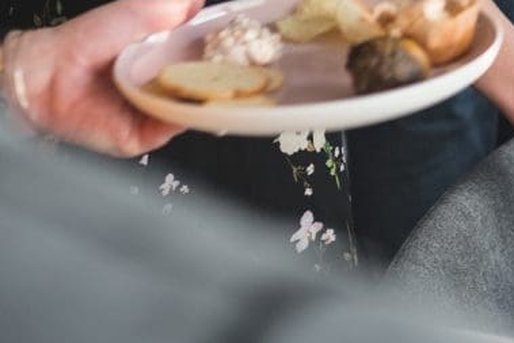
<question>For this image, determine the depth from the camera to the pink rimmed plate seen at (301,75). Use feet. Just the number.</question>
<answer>6.6</answer>
